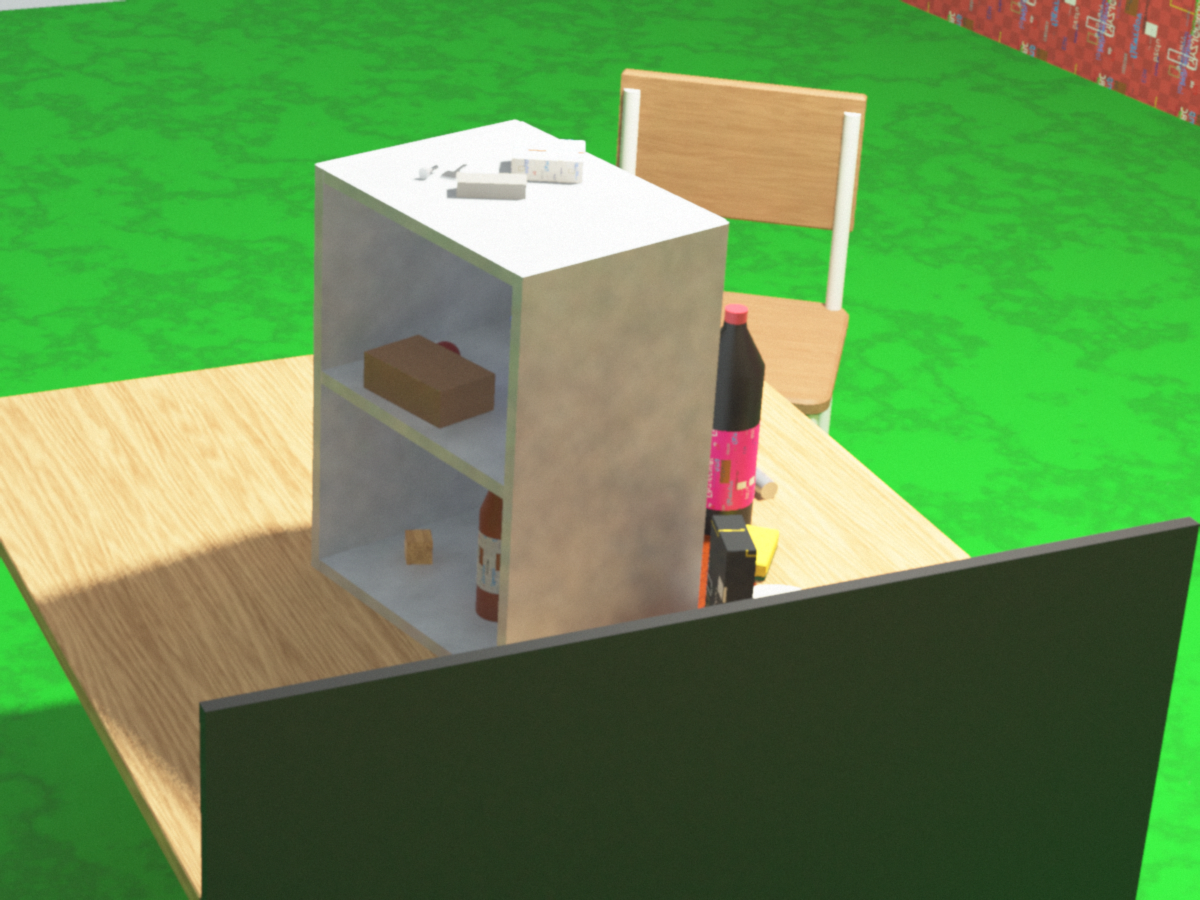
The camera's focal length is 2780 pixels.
which of the bottle at (x=735, y=420) and the spot at pixel (x=827, y=680) does the camera see from farther away Answer: the bottle at (x=735, y=420)
From where this photo was taken, how far away is the box at (x=429, y=381), in feet? Answer: 10.8 ft
Please report the distance between the lens and the block at (x=418, y=547). (Unit: feet) Answer: 11.5 ft
distance camera the spot at pixel (x=402, y=600)
(Unit: feet) Answer: 11.3 ft
the camera and the spot at pixel (x=658, y=561) more than 5.6 ft apart? (Y/N) Answer: Y
Next, the distance between the box at (x=429, y=381) and the block at (x=418, y=547). (Unit: feet) Answer: 1.0 ft
Camera distance of the spot at pixel (x=358, y=511), in feet? Answer: 11.6 ft
Guess how far the spot at pixel (x=692, y=558) is from the lens. (Unit: feet) Answer: 11.1 ft
